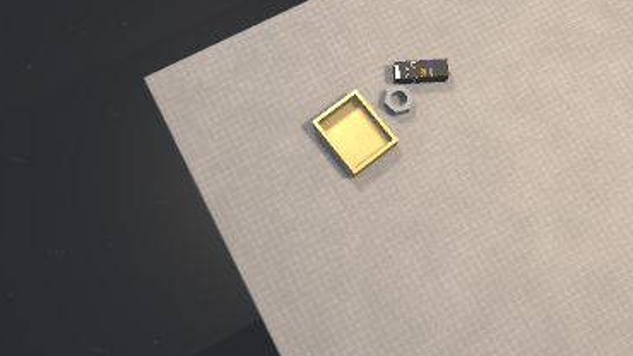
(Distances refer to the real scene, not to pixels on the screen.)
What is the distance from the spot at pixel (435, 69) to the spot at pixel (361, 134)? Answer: about 0.15 metres
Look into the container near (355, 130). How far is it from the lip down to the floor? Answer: about 0.02 metres
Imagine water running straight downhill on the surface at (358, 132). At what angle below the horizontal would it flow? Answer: about 0°
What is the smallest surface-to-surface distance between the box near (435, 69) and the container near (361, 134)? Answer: about 0.06 metres
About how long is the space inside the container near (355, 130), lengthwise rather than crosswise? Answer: about 0.09 metres
